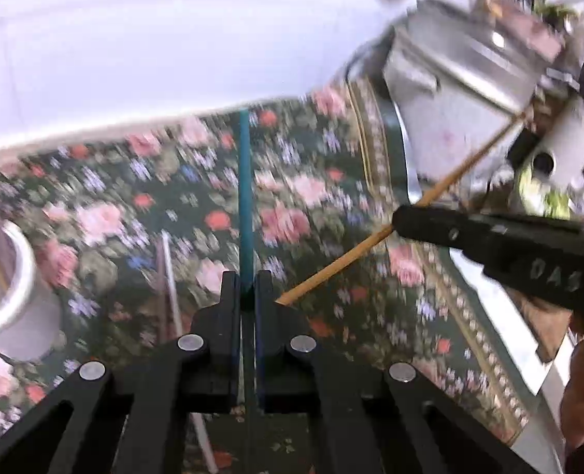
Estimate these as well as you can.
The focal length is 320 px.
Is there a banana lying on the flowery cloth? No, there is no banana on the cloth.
Give an estimate of the distance between point 413,104 and the white wall at 93,23. Use a full sentence. The distance from point 413,104 to the white wall at 93,23 is 41 centimeters.
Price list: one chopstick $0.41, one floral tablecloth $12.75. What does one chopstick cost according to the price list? $0.41
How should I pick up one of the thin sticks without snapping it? Grip it gently near the middle
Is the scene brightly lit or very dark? Brightly lit
I need to know: is point 213,255 over 22 centimeters from the camera? yes
Order the white wall at 93,23 and the teal chopstick at 245,189 by distance to the camera: which is closest? Use a full sentence. Checking the white wall at 93,23 against the teal chopstick at 245,189, the one with less depth is the teal chopstick.
